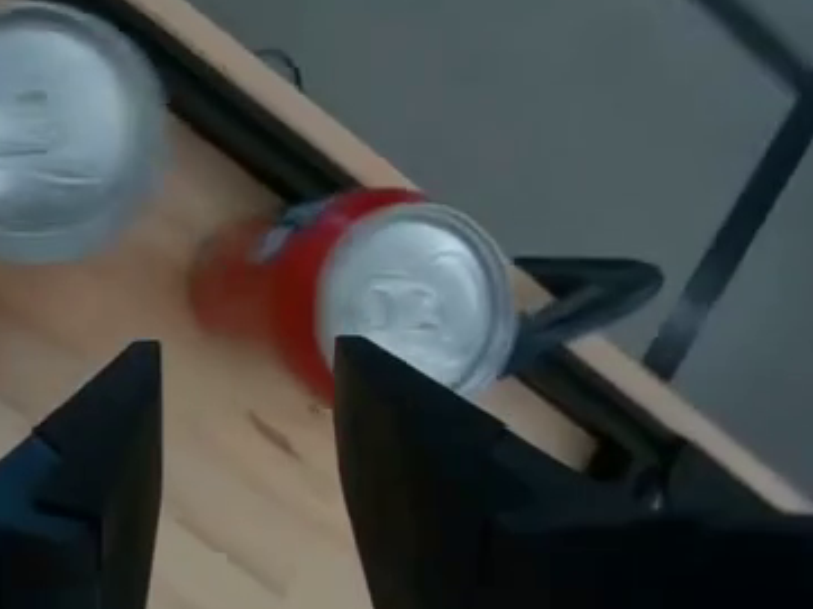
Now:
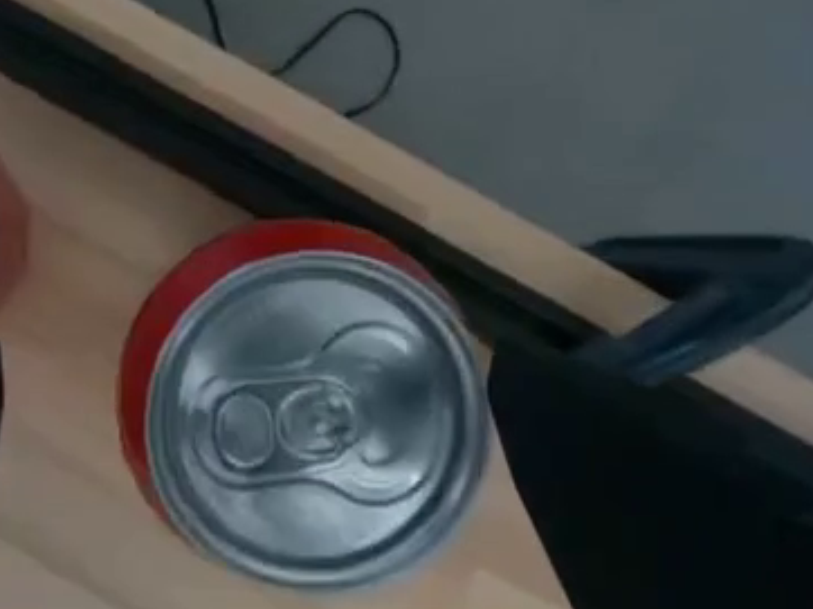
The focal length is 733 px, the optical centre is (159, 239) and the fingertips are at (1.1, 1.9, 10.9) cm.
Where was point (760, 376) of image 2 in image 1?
[604, 354]
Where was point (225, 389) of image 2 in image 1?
[363, 283]
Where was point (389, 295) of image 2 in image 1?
[458, 234]
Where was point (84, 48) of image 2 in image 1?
[190, 58]
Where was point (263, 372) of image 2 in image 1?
[384, 276]
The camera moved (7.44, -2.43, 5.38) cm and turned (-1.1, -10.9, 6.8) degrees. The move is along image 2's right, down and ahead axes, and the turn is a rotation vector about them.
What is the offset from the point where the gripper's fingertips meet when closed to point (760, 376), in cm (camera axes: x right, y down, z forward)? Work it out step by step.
In image 1: (604, 354)
Lens distortion: small
Without the rotation = (604, 354) rotated by (1.1, 10.9, -6.8) degrees = (833, 286)
Shift in y = 286 - 376 = -90 px
Pixels from centre = 286 - 239 = 47 px
Depth = (focal length · move down - pixels from centre · move ahead) / shift = (733 · (-2.43) - 47 · 5.38) / (-90) = (-1781.19 - 252.86) / (-90) = -2034.05 / (-90) = 22.6 cm
Right of the camera ≈ 18.8 cm
Down from the camera ≈ 4.3 cm
From the fingertips = (right, down, depth) - fingertips = (18.8, 4.3, 22.6) - (1.1, 1.9, 10.9) = (17.7, 2.4, 11.7) cm
Between the fingers? no
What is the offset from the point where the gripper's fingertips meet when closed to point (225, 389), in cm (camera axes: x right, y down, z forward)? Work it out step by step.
In image 1: (363, 283)
Lens distortion: small
Without the rotation = (363, 283) rotated by (1.1, 10.9, -6.8) degrees = (527, 237)
Shift in x = 527 - 225 = 302 px
Pixels from centre = 527 - 159 = 368 px
Depth = (focal length · move right - pixels from centre · move ahead) / shift = (733 · 7.44 - 368 · 5.38) / 302 = (5453.52 - 1979.84) / 302 = 3473.68 / 302 = 11.5 cm
Right of the camera = (x - centre x) · depth / focal length = (225 - 159) · 11.5 / 733 = 1.0 cm
Down from the camera = (y - centre y) · depth / focal length = (389 - 239) · 11.5 / 733 = 2.4 cm
From the fingertips = (right, down, depth) - fingertips = (1.0, 2.4, 11.5) - (1.1, 1.9, 10.9) = (-0.1, 0.5, 0.6) cm
Between the fingers? yes
